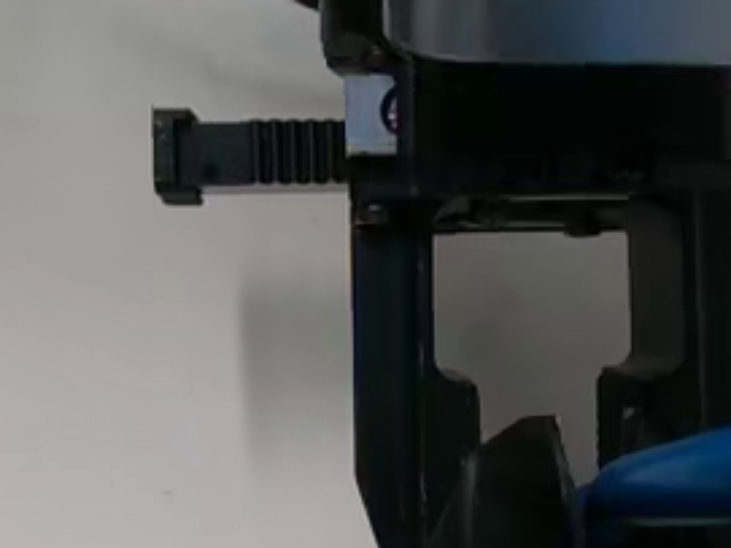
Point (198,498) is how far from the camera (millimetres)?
The camera is 172 millimetres from point (198,498).
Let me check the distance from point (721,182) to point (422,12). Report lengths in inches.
Somewhere around 2 inches.
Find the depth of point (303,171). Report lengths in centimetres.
14 centimetres from the camera.
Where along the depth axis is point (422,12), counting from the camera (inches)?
It's about 3 inches away.
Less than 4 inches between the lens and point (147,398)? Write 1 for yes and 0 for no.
0
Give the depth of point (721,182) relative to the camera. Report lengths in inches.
5 inches.
